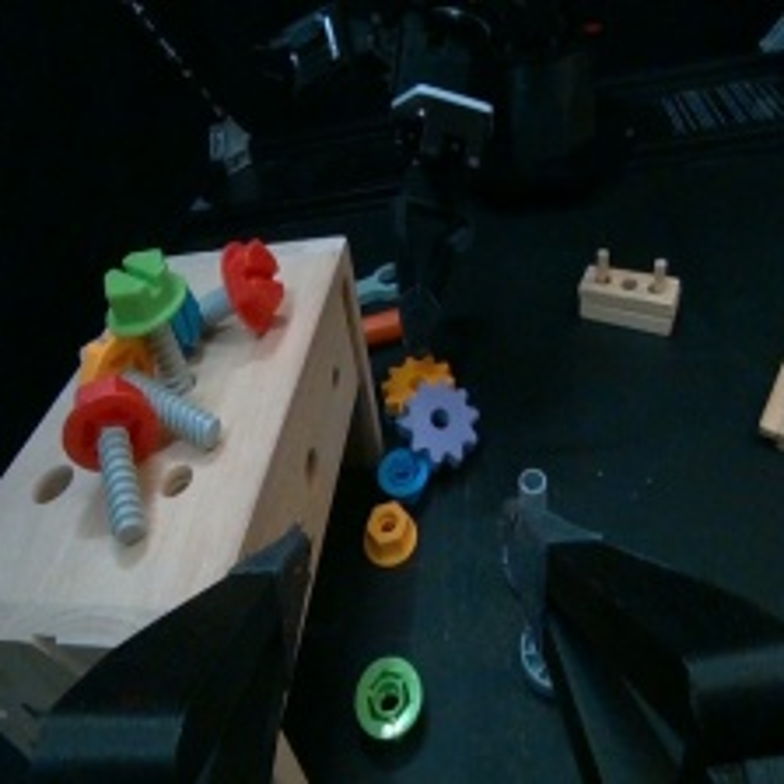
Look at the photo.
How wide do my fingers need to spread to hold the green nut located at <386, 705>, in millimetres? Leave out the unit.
34
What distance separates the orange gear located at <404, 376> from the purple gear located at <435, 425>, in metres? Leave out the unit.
0.041
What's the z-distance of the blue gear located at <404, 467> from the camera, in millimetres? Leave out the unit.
374
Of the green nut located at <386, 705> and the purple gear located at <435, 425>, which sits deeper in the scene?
purple gear
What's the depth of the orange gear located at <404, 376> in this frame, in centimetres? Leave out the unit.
41.6
